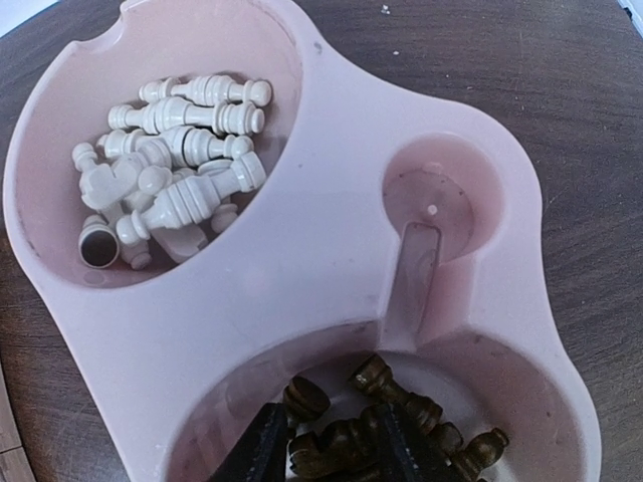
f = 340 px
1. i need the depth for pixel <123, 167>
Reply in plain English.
0.110 meters.
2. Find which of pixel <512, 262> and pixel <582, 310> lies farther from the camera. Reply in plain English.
Probably pixel <582, 310>.
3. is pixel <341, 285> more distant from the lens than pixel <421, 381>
no
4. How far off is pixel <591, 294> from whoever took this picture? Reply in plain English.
Roughly 0.122 meters from the viewpoint.
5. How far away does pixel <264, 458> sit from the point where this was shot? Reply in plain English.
It's about 0.067 meters away.
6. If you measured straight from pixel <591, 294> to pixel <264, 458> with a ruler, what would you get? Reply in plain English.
My estimate is 0.149 meters.
